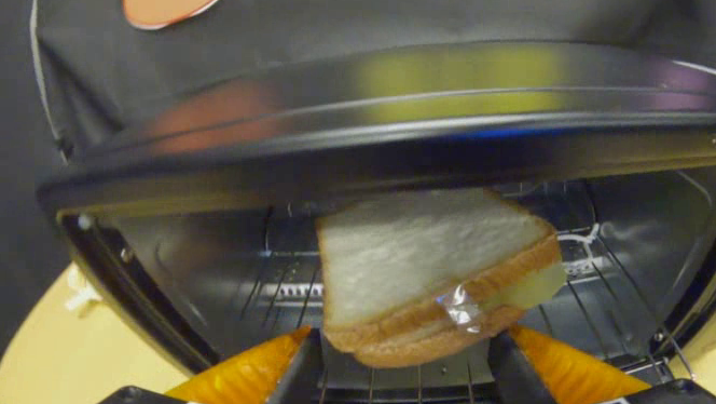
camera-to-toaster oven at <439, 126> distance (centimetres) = 6.8
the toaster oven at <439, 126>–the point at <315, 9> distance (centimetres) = 53.1
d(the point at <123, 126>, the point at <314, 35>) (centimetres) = 43.3
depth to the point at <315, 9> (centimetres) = 47.5
